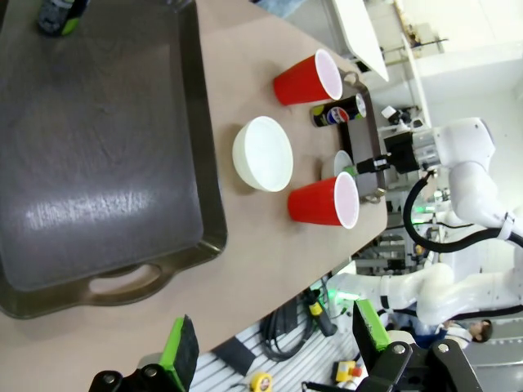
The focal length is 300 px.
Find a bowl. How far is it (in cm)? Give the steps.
Position in the image: (262, 151)
Edge pixels: (263, 116), (263, 189)
Span in pixels = 189 - 116 = 73 px
Actual span ~ 10.8 cm
Depth = focal length * actual span / span in pixels = 300 * 10.8 / 73 = 44.4 cm
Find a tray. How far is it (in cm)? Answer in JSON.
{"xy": [109, 189], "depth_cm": 29.2}
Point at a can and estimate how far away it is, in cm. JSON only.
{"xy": [338, 112], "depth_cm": 56.7}
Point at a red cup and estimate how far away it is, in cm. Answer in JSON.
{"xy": [313, 81], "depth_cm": 44.9}
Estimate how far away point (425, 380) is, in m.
0.076
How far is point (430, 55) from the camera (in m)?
3.265
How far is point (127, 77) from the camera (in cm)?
31.1
